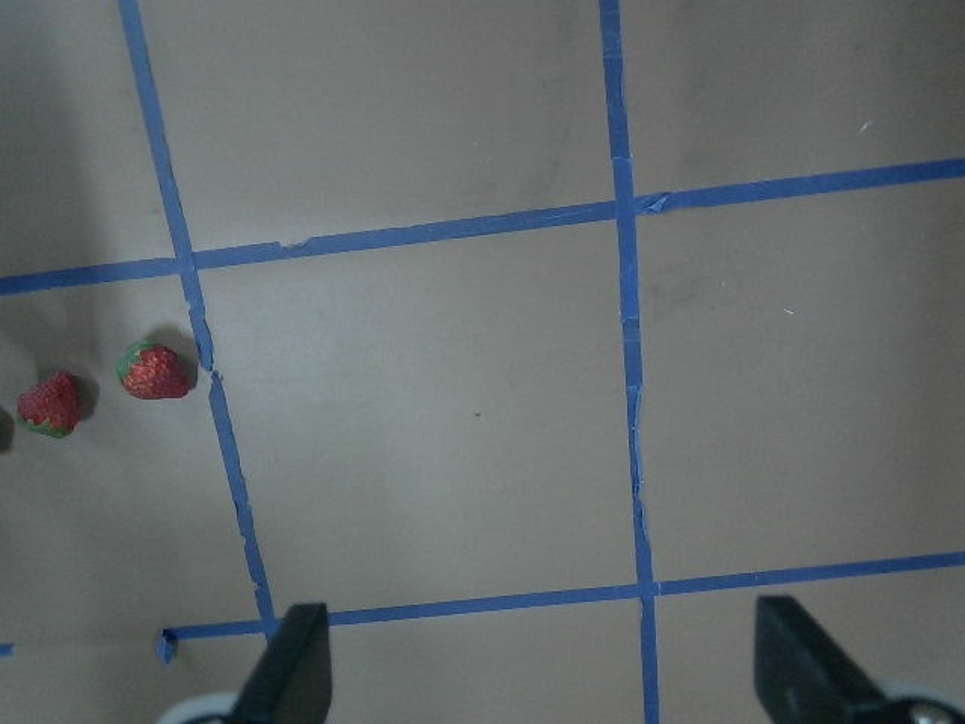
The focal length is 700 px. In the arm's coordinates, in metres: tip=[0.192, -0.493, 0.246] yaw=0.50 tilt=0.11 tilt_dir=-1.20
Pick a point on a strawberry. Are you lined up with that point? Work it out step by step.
Strawberry: pixel (49, 411)
Going straight down, the gripper lands at: (515, 373)
Offset right in the picture ≈ -0.256 m
Offset up in the picture ≈ -0.010 m
Picture right, in the arm's axes = (cos(yaw), sin(yaw)) = (cos(0.50), sin(0.50)) = (0.878, 0.479)
Picture up, in the arm's axes = (-sin(yaw), cos(yaw)) = (-0.479, 0.878)
Move = offset right * picture right + offset up * picture up = -0.256 * (0.878, 0.479) + (-0.010) * (-0.479, 0.878) = (-0.220, -0.131) m
New position = tip + move = (0.192, -0.493) + (-0.220, -0.131) = (-0.028, -0.624) m
Distance to move = sqrt((-0.220)^2 + (-0.131)^2) = 0.256 m
Lined up (within 0.02 m)? 0.256 >= 0.02, so no
